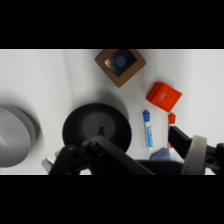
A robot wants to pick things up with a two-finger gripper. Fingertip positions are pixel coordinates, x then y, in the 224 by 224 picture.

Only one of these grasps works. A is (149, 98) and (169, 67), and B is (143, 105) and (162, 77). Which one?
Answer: B

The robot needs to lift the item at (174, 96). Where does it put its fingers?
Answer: [[154, 108], [168, 84]]

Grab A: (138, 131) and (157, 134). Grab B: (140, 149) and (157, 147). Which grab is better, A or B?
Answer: A

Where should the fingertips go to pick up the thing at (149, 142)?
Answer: [[138, 130], [156, 127]]

